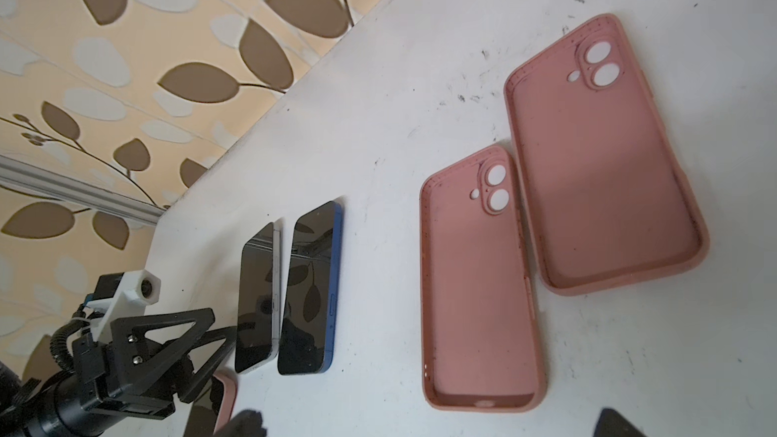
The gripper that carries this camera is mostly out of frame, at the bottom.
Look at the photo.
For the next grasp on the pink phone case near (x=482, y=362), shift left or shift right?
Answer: right
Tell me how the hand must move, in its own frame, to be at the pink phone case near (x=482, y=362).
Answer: right by 1.3 inches; down by 2.3 inches; forward by 3.1 inches
